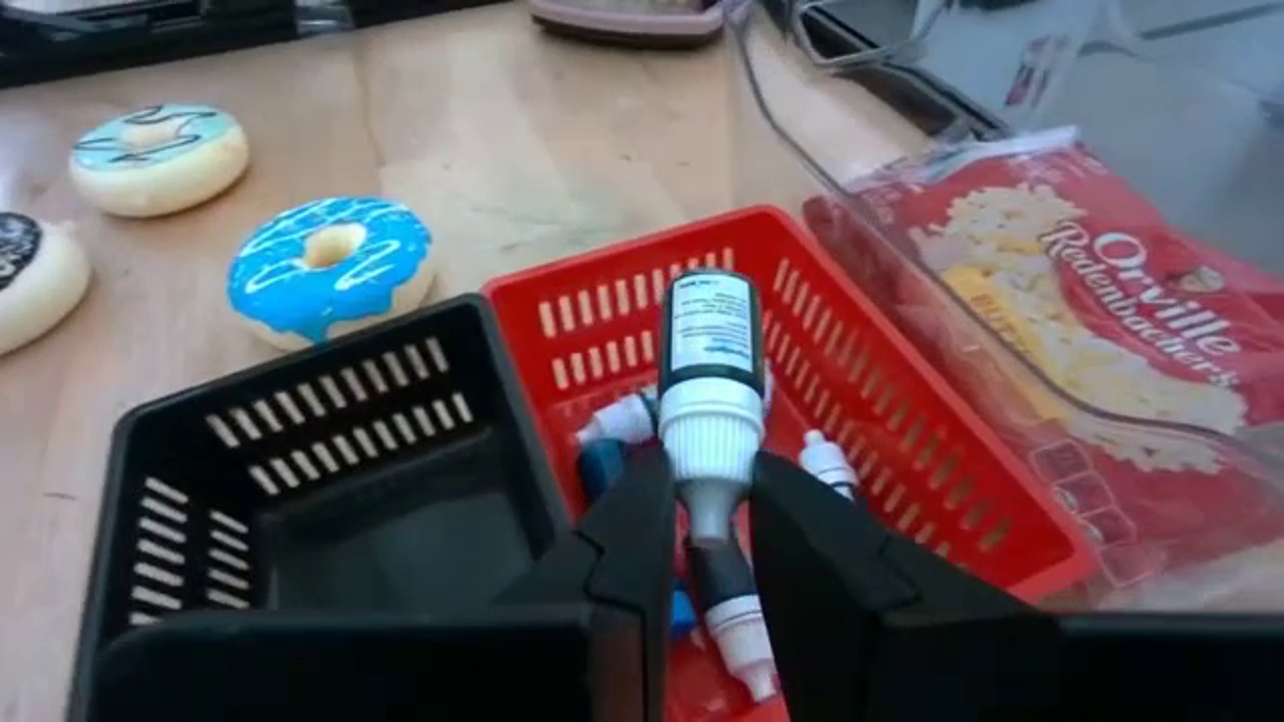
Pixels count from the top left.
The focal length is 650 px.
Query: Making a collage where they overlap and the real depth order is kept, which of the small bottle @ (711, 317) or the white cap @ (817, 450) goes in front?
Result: the small bottle
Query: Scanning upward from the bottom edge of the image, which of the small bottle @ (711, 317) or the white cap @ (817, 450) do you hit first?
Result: the white cap
